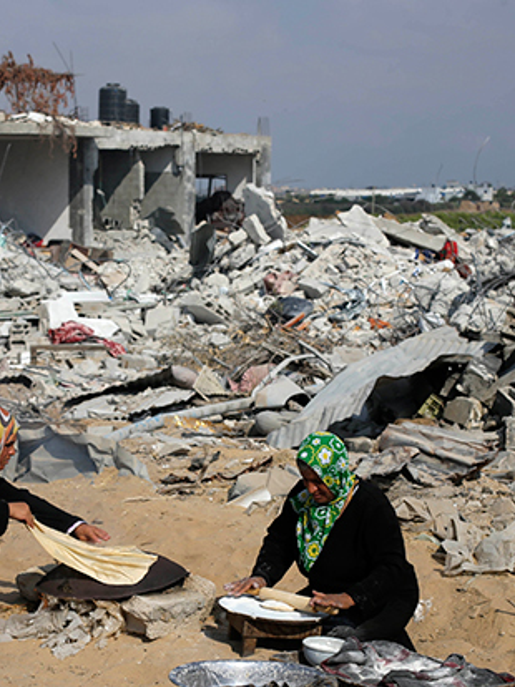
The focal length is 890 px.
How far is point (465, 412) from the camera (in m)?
8.398
